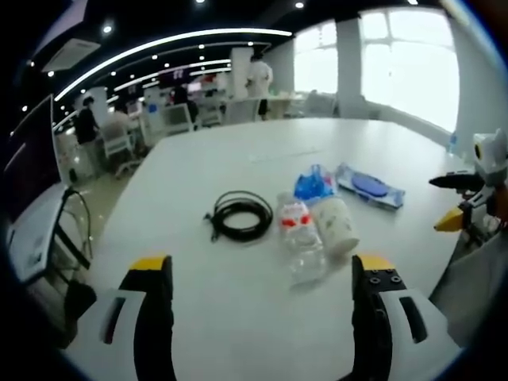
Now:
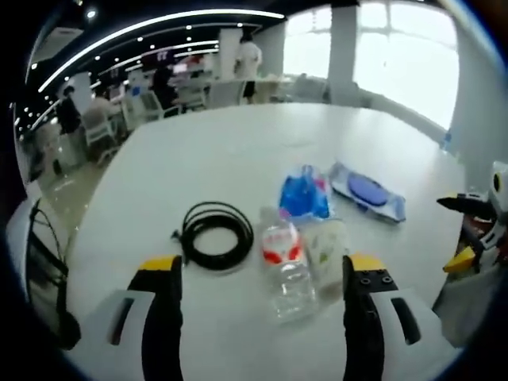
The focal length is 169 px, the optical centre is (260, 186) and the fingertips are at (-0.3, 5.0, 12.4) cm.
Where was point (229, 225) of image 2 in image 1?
[252, 210]
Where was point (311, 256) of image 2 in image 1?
[319, 225]
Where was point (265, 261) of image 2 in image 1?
[283, 228]
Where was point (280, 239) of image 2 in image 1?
[293, 210]
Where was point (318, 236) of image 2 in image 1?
[324, 210]
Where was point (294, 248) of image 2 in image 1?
[304, 216]
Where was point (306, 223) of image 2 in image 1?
[314, 203]
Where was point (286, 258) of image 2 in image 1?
[299, 222]
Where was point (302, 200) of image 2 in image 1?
[311, 191]
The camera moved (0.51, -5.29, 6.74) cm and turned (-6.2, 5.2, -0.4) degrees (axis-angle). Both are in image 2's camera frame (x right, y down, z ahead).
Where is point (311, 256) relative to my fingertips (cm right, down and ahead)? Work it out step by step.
Same point in image 1: (319, 225)
Lens distortion: too large to triangulate
Estimated depth ~ 18.7 cm
Right of the camera ~ 6.2 cm
Down from the camera ~ 8.6 cm
Offset = (right, down, depth) - fingertips = (6.2, 8.6, 18.7) - (-0.3, 5.0, 12.4) = (6.5, 3.6, 6.3) cm
Is that point where the fingertips would close? no
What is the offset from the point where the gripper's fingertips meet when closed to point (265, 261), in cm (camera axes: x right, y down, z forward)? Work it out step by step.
Same point in image 1: (283, 228)
Lens distortion: too large to triangulate
Estimated depth ~ 18.1 cm
Right of the camera ~ 0.6 cm
Down from the camera ~ 8.7 cm
Offset = (right, down, depth) - fingertips = (0.6, 8.7, 18.1) - (-0.3, 5.0, 12.4) = (0.9, 3.7, 5.7) cm
Is that point where the fingertips would close? no
